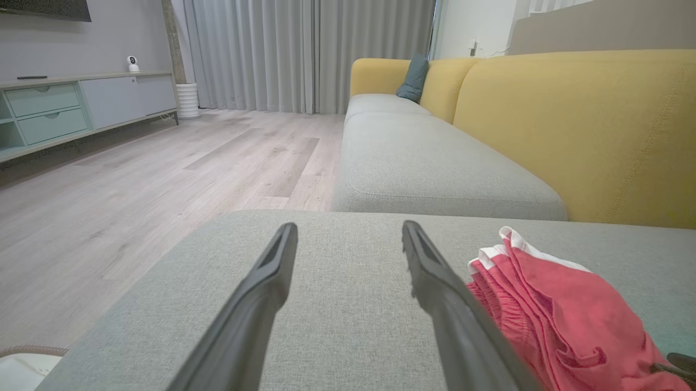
the pale wooden floor at (162, 162) distance from viewpoint (feet): 6
